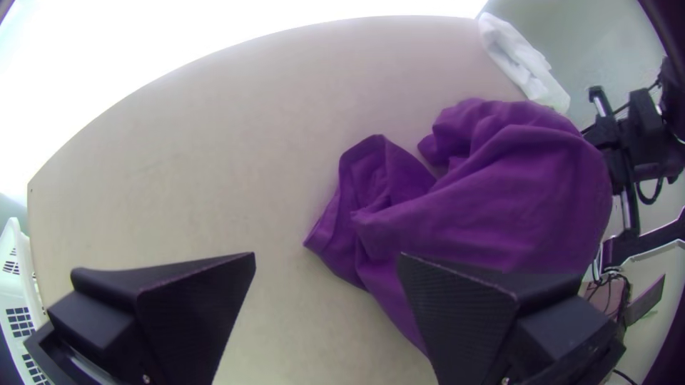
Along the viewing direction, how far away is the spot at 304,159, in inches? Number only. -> 10.5
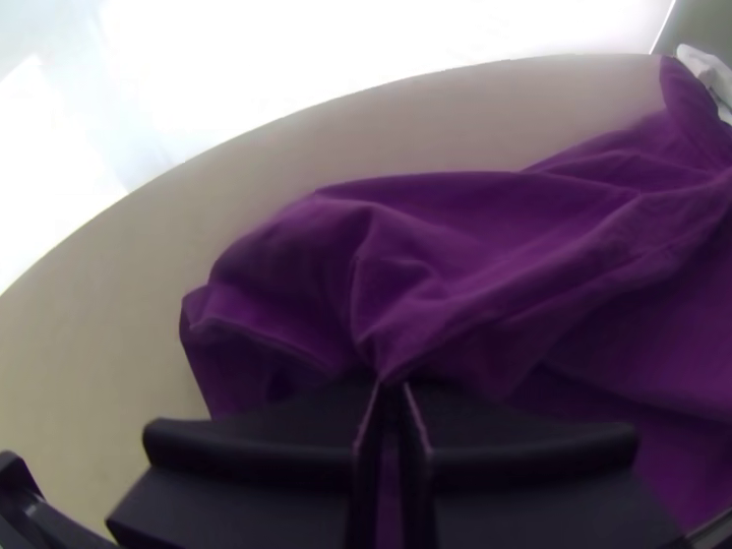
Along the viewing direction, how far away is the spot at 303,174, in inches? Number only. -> 8.8
